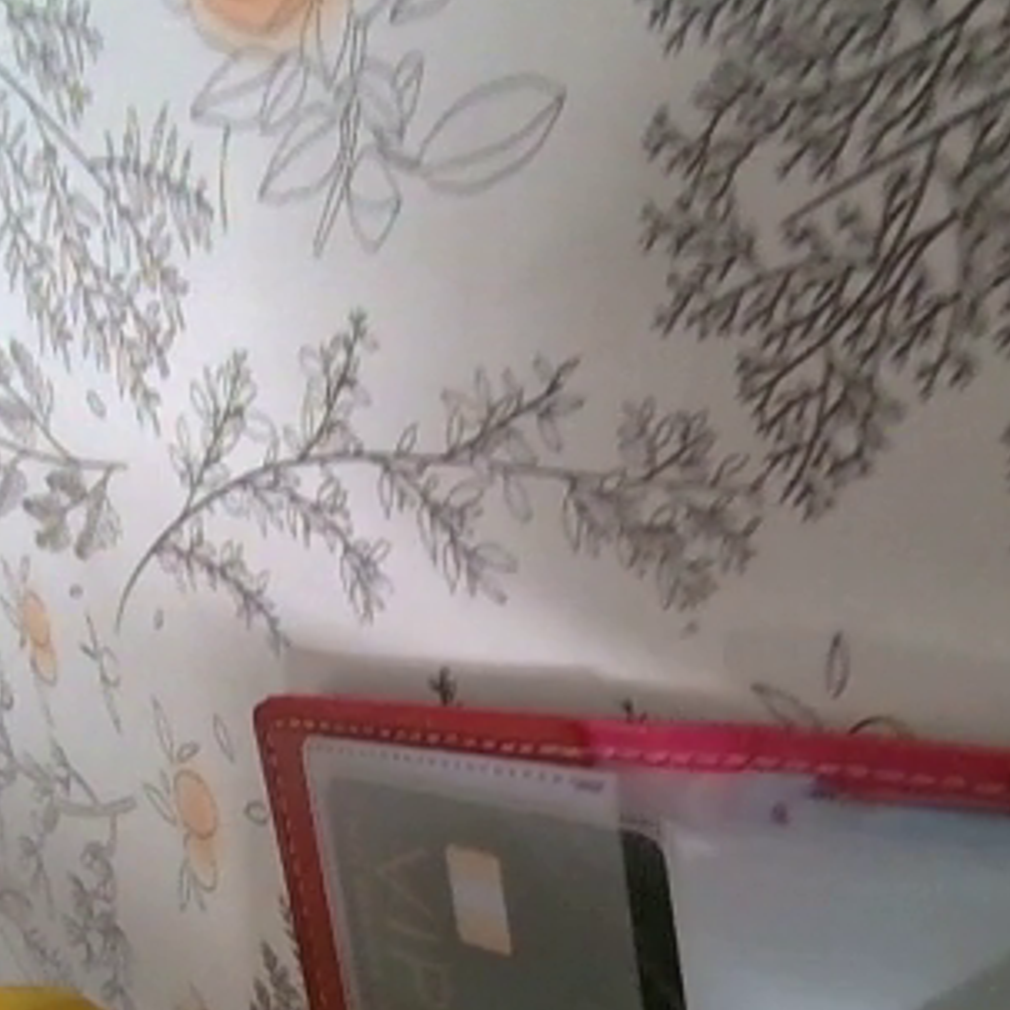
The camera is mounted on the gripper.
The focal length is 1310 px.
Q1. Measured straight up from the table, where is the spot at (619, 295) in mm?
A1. It's 0 millimeters up.

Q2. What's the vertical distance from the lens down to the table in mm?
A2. The camera is at 87 millimeters.

